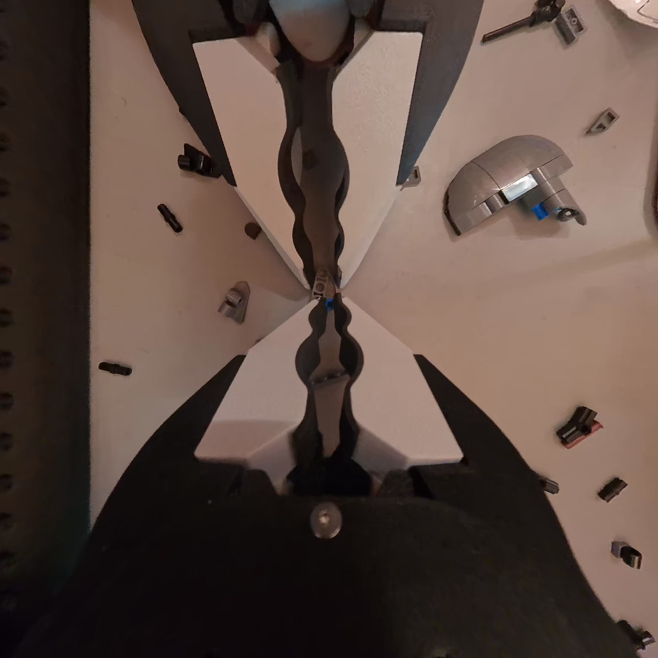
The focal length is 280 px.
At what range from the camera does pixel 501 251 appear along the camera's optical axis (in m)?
0.162

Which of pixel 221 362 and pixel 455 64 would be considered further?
pixel 221 362

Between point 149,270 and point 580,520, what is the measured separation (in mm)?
303

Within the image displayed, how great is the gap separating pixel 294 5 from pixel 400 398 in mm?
124

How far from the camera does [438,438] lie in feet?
0.224

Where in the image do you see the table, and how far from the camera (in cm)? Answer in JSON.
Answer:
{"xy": [43, 320], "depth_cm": 14.6}

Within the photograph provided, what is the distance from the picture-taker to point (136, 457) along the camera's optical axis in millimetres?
64

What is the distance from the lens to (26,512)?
14.9 cm

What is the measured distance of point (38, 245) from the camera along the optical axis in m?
0.143

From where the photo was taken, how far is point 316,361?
110 millimetres

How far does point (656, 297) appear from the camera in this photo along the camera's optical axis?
0.164 metres

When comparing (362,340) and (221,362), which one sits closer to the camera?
(362,340)

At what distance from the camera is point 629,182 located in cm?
16.0

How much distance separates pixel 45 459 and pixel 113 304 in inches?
3.58

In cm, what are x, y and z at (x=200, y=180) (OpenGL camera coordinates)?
(-7.4, 8.5, -15.9)

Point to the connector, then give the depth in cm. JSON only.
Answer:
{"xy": [321, 284], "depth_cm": 15.8}

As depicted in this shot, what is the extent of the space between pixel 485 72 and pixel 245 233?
163 mm

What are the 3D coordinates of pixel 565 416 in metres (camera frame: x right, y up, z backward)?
(0.144, -0.054, -0.168)

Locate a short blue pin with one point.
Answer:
(329, 303)

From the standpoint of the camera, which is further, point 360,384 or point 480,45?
point 480,45
